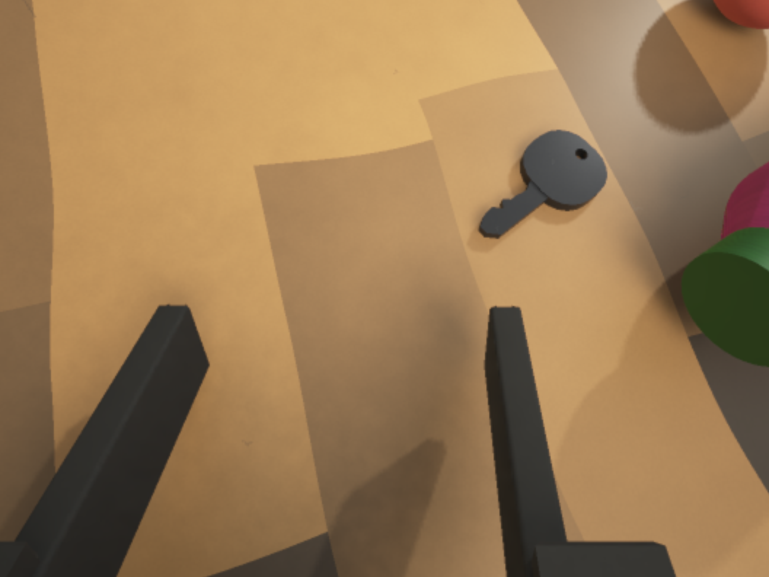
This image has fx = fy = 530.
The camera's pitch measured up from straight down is 20°.
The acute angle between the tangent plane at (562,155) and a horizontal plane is 0°.
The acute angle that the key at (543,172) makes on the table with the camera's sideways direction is 39°.
